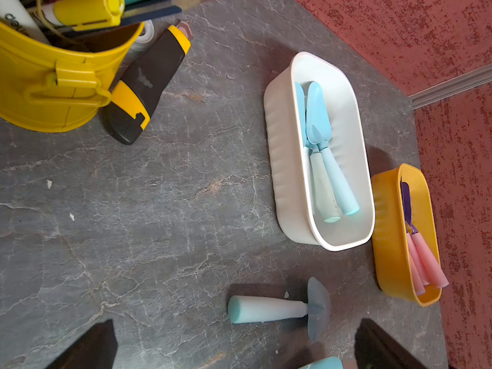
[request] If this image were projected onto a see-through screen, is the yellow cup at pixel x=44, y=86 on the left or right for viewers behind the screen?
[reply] Right.
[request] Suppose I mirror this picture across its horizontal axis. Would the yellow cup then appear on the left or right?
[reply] Left.
